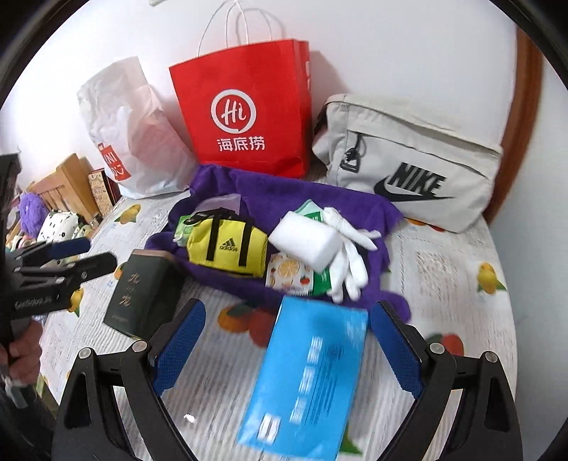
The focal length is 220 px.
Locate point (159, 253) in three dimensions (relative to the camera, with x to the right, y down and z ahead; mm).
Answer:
(-170, 17, 252)

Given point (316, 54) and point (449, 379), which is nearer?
point (449, 379)

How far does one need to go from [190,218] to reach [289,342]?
21.7 centimetres

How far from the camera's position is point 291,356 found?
0.17m

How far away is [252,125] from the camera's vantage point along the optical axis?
0.33 m

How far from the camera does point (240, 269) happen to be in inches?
10.93

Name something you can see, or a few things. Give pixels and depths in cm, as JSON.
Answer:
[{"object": "white sponge block", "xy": [305, 241], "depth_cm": 25.7}, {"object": "light blue box", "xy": [309, 376], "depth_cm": 15.8}, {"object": "fruit-patterned packet", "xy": [289, 275], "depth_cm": 27.0}, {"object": "grey Nike bag", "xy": [408, 160], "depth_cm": 27.8}]

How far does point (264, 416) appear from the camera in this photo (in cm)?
13.8

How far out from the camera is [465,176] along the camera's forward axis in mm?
256

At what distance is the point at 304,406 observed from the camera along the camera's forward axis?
14.1 centimetres

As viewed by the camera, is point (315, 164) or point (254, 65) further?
point (315, 164)

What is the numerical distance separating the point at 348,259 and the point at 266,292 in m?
0.10

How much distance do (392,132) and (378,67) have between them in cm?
17.3

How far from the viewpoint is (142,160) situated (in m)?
0.34

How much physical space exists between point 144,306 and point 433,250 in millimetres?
413

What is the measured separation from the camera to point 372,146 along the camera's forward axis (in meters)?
0.29

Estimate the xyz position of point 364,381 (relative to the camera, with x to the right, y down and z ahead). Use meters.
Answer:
(0.084, 0.155, 0.194)

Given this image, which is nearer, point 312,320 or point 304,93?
point 312,320
